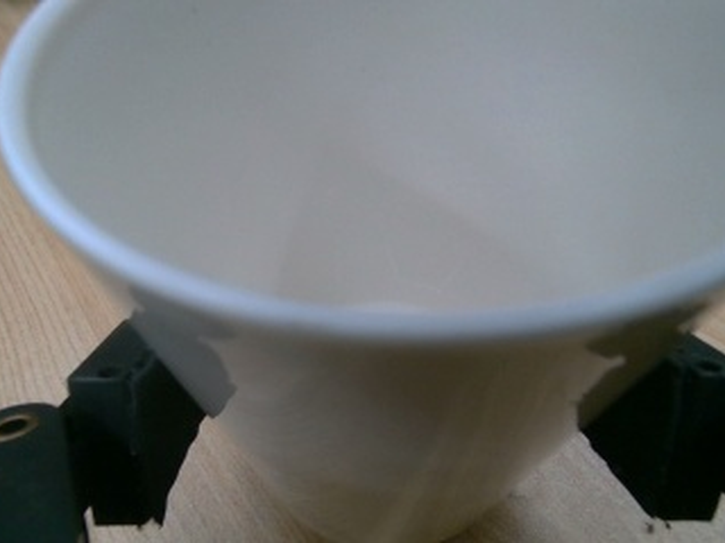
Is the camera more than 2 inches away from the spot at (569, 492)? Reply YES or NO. YES
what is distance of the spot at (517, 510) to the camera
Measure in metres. 0.117
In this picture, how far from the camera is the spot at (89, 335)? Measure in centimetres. 14.6
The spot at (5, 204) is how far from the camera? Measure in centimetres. 18.0
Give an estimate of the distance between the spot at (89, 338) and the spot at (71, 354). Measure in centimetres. 0.7
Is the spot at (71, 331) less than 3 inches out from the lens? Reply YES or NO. NO
